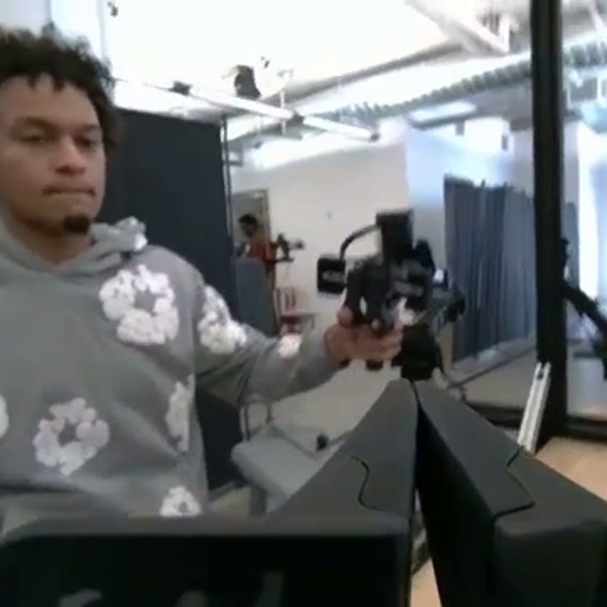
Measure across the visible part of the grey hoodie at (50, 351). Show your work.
Real size ~ 38.5 cm
Opposite edges: (14, 240), (102, 511)
Apparent size = sqrt((102 - 14)**2 + (511 - 240)**2) = 285 px
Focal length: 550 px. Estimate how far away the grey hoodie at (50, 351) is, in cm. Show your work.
Distance from the camera = focal length * real size / apparent size = 550 * 38.5 / 285 = 74.3 cm
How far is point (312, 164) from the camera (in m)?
4.595
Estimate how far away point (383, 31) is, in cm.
387.5
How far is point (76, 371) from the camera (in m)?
0.732
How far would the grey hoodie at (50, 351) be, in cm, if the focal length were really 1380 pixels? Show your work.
Distance from the camera = focal length * real size / apparent size = 1380 * 38.5 / 285 = 186.4 cm
